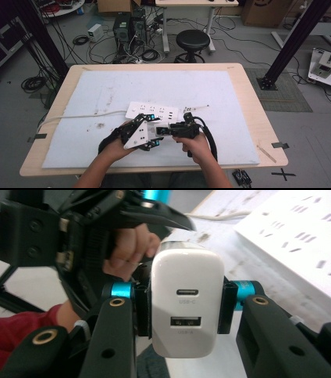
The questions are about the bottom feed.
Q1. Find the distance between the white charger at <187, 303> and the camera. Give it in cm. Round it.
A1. It's roughly 8cm from the lens.

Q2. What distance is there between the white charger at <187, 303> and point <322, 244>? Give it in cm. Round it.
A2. About 14cm.

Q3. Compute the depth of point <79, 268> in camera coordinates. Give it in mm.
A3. Its depth is about 144mm.

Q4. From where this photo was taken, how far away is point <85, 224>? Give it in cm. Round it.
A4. Approximately 13cm.

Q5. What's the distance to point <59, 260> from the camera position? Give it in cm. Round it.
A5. Estimated at 15cm.

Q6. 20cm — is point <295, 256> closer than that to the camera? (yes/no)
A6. yes

